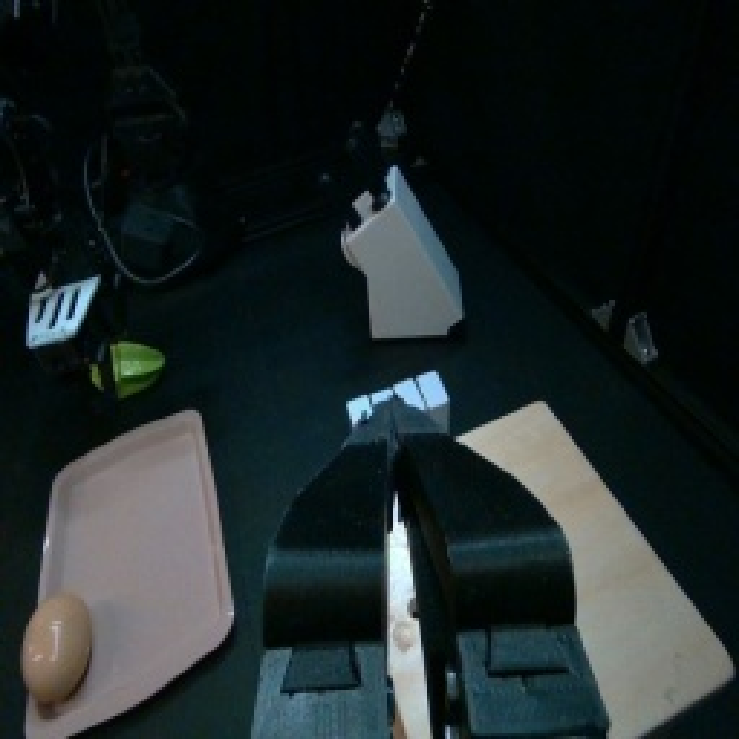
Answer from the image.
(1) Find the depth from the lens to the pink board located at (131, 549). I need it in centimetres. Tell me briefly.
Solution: Approximately 39.8 centimeters.
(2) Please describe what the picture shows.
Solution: A black robotic gripper is positioned above a dark surface that holds a pink tray with a brown egg, a wooden board, a pale knife block, a slotted utensil and a bright green item.
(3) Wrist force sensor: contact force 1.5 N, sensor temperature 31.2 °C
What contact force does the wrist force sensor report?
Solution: The wrist force sensor reports a contact force of 1.5 N.
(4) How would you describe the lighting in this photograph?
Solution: Dim, with a very dark background.
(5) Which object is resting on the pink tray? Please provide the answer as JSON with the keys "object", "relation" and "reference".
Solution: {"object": "brown egg", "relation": "on", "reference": "pink tray"}
